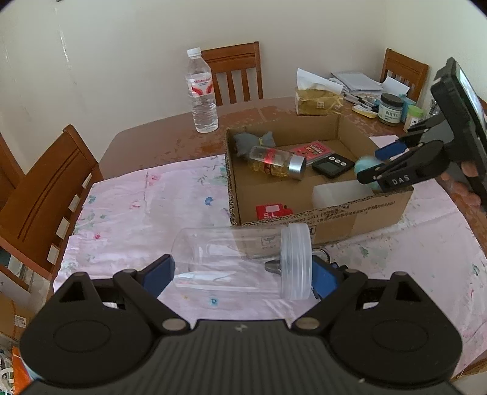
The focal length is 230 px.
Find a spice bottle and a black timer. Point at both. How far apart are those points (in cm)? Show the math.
Spice bottle: pixel (269, 161), depth ≈ 36.1 cm
Black timer: pixel (334, 165), depth ≈ 37.2 cm
Offset across the image ≈ 11.7 cm
Depth offset = 37.2 − 36.1 = 1.1 cm
Distance = √(offset across the image² + depth offset²) = √(11.7² + 1.1²) = 11.8 cm
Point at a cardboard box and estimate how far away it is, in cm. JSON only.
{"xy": [251, 188], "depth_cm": 36.9}
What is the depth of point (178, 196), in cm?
39.6
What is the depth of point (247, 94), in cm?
120.4
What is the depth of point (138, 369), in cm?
3.9
